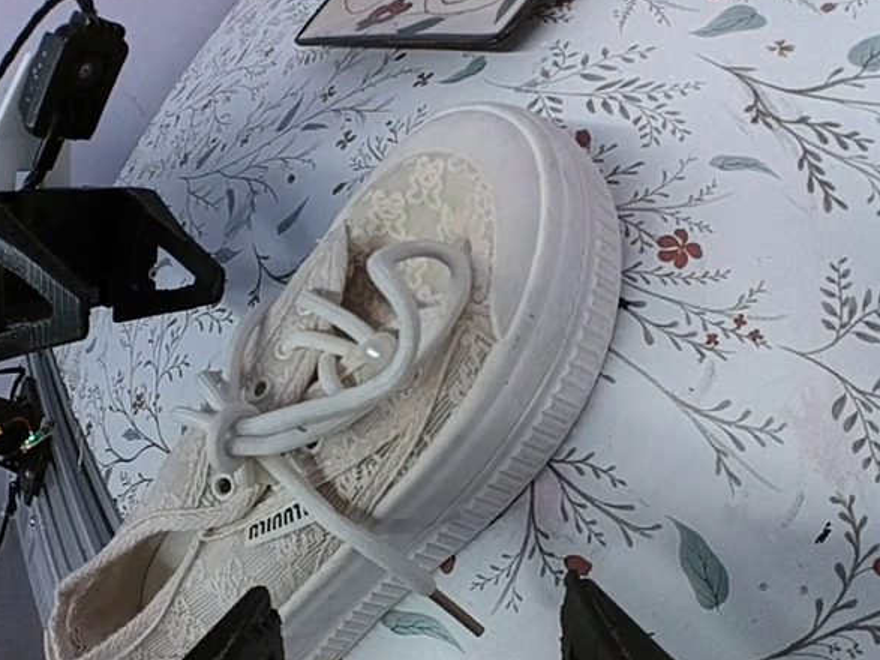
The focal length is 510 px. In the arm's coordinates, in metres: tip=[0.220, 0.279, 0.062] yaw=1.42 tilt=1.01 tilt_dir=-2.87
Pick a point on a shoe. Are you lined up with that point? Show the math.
Shoe: at (417, 372)
Where the gripper would land, going straight down: (527, 593)
Offset right in the picture ≈ -0.005 m
Offset up in the picture ≈ 0.056 m
Picture right, in the arm's axes = (cos(yaw), sin(yaw)) = (cos(1.42), sin(1.42)) = (0.150, 0.989)
Picture up, in the arm's axes = (-sin(yaw), cos(yaw)) = (-0.989, 0.150)
Move = offset right × picture right + offset up × picture up = -0.005 × (0.150, 0.989) + 0.056 × (-0.989, 0.150) = (-0.056, 0.003) m
Target = tip + move = (0.220, 0.279) + (-0.056, 0.003) = (0.164, 0.282) m
Length of the move = √((-0.056)² + 0.003²) = 0.056 m
Lined up (within 0.02 m)? 0.056 ≥ 0.02, so no
